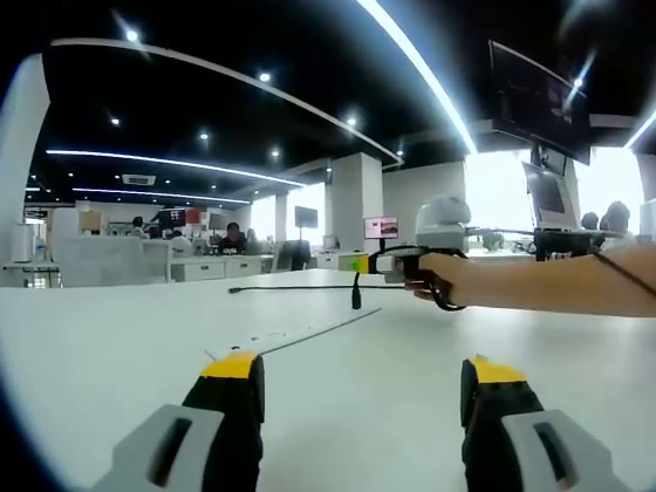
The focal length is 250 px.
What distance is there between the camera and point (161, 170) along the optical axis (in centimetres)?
476.2

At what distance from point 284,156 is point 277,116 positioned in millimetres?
1629

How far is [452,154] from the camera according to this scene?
14.249 feet

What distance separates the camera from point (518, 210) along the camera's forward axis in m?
3.36

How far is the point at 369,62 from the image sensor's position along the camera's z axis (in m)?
2.24

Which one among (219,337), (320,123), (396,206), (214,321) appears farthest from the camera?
(396,206)

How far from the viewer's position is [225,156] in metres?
4.80

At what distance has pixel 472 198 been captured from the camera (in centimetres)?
405.6

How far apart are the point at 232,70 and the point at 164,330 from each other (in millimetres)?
2681

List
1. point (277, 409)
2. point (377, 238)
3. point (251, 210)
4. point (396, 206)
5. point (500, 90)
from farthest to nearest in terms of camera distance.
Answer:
point (251, 210)
point (396, 206)
point (377, 238)
point (500, 90)
point (277, 409)

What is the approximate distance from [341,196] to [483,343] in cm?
456.6

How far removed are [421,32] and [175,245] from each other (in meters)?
3.77

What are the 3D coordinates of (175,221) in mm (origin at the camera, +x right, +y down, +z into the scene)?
(-3053, -447, 4211)

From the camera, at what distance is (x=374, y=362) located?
22.3cm

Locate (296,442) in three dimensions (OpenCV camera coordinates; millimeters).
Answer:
(-23, 118, 114)

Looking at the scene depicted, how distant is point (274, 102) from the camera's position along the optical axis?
10.130 feet

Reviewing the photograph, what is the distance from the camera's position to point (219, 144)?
4239 millimetres

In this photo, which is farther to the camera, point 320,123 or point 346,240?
point 346,240

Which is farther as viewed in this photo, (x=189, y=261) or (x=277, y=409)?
(x=189, y=261)

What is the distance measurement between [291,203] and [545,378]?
7163mm

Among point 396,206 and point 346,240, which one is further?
point 396,206

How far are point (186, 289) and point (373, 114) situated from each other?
3699 mm

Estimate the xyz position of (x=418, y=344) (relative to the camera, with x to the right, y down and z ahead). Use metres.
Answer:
(0.102, 0.115, 0.254)
